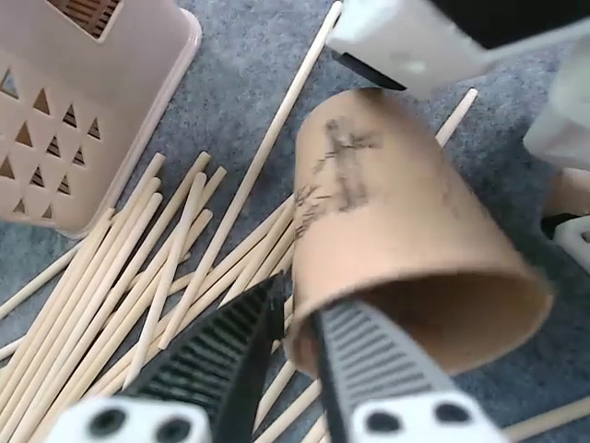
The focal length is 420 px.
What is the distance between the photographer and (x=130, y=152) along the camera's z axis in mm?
230

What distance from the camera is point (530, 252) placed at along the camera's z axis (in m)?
0.170

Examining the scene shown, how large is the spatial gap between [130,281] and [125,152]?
7.0 cm

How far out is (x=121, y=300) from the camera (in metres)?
0.217

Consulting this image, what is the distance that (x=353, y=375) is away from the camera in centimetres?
8.6

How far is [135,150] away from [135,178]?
1.5 centimetres

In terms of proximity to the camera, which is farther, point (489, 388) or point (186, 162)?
point (186, 162)

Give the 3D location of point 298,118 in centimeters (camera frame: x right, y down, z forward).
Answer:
(0.2, -5.1, 21.1)

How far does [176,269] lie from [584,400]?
18.4 cm

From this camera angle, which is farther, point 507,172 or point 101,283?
point 101,283

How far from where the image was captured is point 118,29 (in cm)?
18.9

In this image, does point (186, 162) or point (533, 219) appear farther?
point (186, 162)

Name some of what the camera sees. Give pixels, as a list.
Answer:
- brown paper cup [396, 222]

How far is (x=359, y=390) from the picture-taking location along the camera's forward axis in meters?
0.082

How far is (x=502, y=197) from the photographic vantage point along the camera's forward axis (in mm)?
176

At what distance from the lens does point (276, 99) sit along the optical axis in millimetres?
216

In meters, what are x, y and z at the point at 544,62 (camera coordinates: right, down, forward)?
(0.109, -0.069, 0.182)

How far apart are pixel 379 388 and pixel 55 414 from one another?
201 mm
